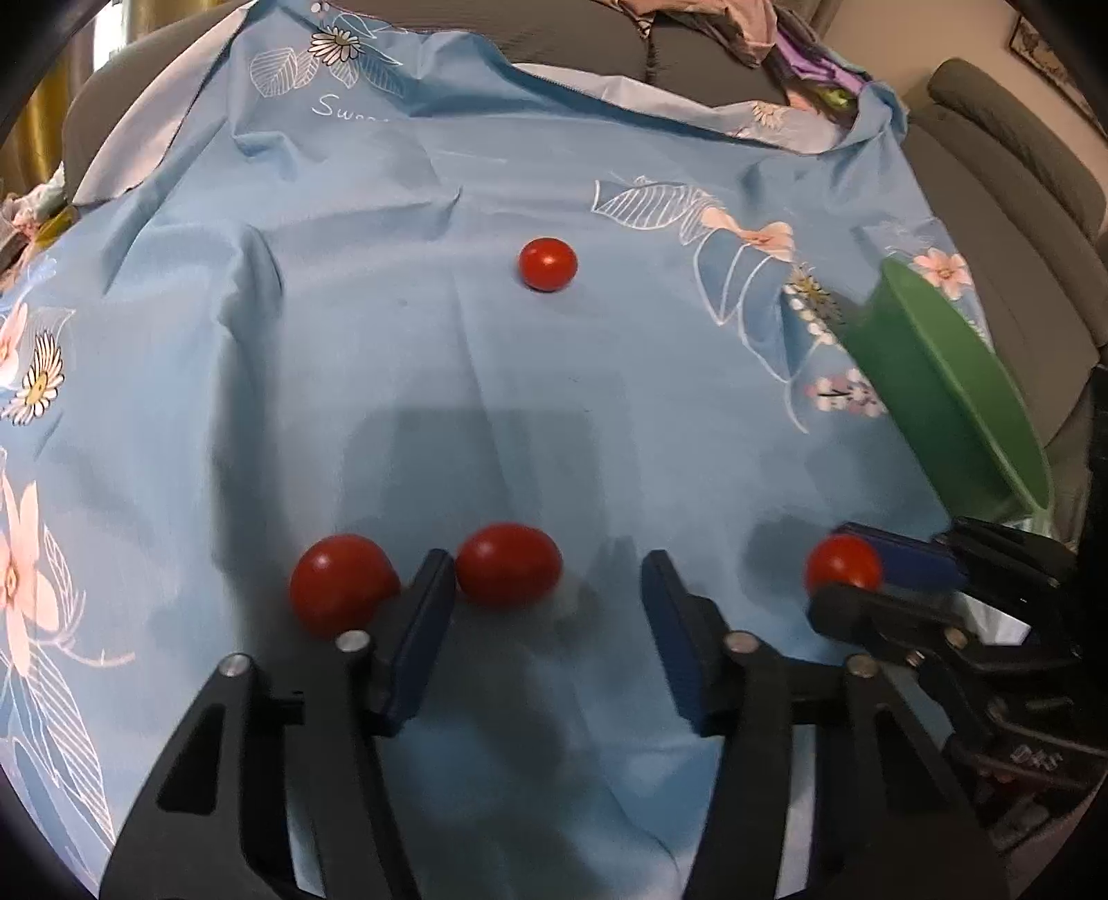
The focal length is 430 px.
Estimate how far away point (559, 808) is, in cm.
9.0
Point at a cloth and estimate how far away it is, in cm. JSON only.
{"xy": [294, 338], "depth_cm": 15.2}
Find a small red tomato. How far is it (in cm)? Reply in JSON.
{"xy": [510, 563], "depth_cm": 11.2}
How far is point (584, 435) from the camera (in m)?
0.162
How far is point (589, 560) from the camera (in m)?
0.136
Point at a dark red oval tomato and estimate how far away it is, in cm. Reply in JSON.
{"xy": [548, 260], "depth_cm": 18.6}
